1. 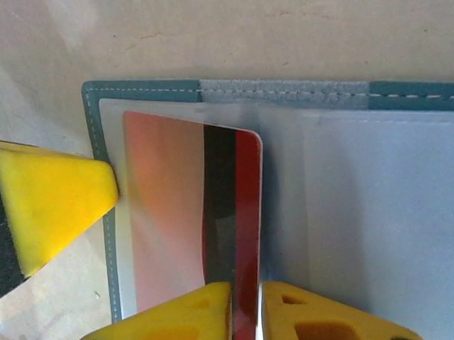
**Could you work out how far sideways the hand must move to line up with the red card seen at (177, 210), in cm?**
Something like 2.0 cm left.

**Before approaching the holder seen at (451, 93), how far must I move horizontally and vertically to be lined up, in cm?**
The move is 3.5 cm right and 5.5 cm up.

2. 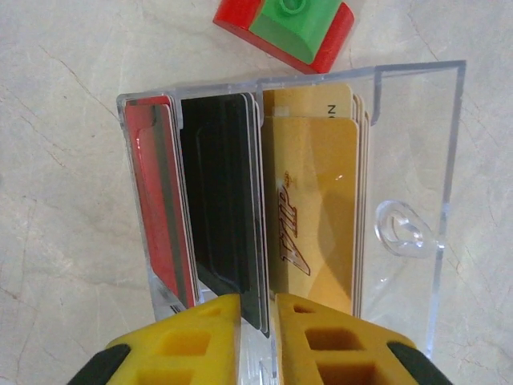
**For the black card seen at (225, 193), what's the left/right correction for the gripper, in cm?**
Just about 1.1 cm left.

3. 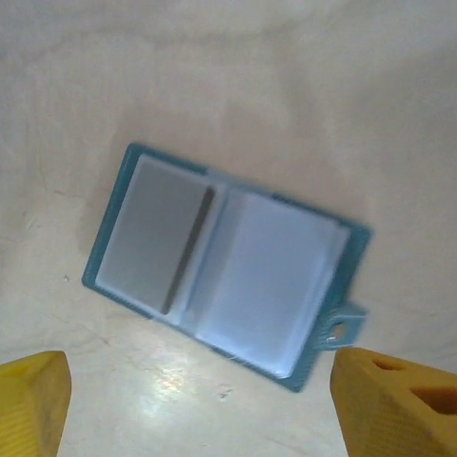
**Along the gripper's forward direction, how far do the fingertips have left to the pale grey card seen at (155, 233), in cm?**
14.7 cm ahead.

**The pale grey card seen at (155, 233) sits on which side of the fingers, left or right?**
Confirmed: left.

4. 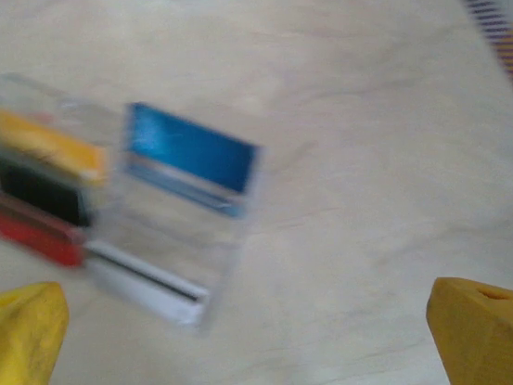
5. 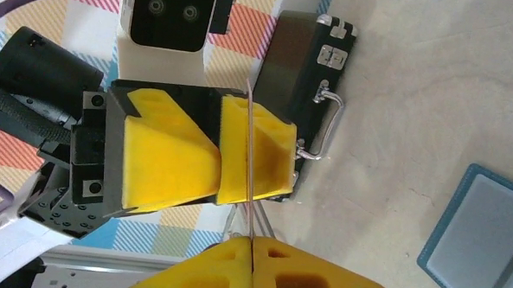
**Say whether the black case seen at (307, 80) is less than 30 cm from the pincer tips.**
nope

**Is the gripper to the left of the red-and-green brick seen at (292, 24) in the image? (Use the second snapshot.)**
yep

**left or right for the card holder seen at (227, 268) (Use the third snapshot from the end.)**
The answer is right.

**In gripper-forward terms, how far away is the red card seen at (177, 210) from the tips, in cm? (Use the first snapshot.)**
2.5 cm.

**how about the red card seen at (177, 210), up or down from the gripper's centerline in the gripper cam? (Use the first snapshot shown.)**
Direction: up.

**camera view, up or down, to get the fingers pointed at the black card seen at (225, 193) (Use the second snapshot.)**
It's up.

